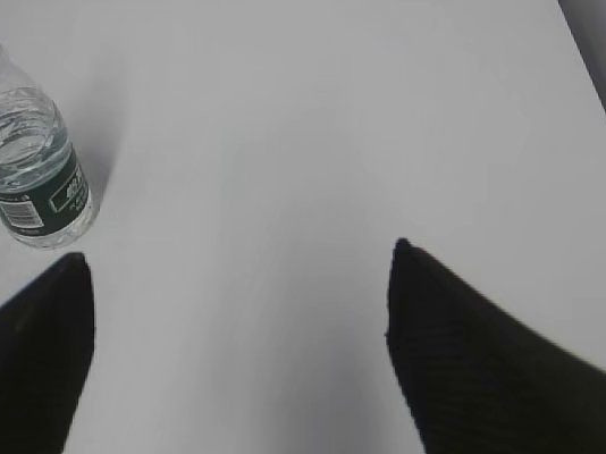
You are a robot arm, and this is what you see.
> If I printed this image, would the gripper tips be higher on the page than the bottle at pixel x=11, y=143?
No.
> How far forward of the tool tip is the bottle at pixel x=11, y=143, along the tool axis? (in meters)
Still 0.192 m.
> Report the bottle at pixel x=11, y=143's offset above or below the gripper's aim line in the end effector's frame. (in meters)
It's 0.047 m down in the gripper's frame.
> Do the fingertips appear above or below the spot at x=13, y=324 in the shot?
In the shot, the fingertips are above the spot at x=13, y=324.
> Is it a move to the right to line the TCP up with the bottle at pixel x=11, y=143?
No.
